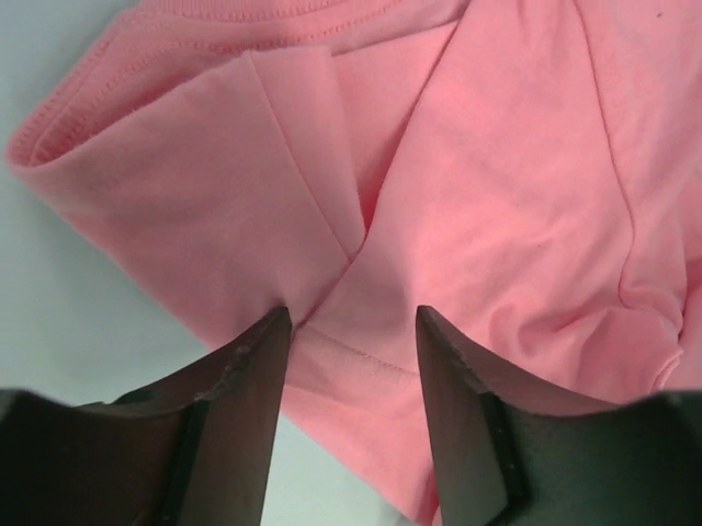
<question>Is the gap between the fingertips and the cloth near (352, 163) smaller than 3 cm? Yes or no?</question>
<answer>no</answer>
